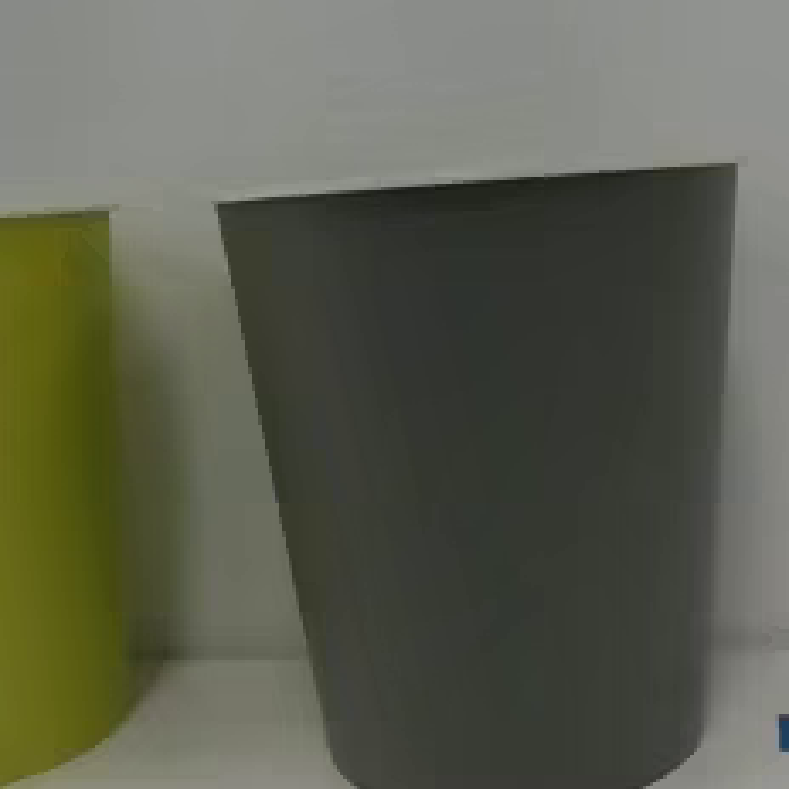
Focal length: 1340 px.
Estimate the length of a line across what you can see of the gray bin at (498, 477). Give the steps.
True span: about 16.4 cm
Edges: (280, 512), (715, 482)
Span in pixels = sqrt((715 - 280)^2 + (512 - 482)^2) = 436 px
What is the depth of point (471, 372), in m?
0.439
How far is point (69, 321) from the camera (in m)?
0.533
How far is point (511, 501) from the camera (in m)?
0.456
